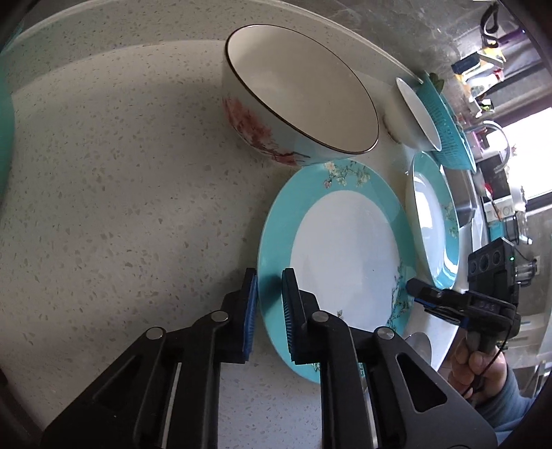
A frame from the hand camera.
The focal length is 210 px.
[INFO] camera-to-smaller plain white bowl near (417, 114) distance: 9.3 inches
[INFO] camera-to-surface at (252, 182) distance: 5.3 inches
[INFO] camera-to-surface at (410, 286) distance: 6.5 inches
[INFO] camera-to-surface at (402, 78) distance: 11.5 inches
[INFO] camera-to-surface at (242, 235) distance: 5.0 inches
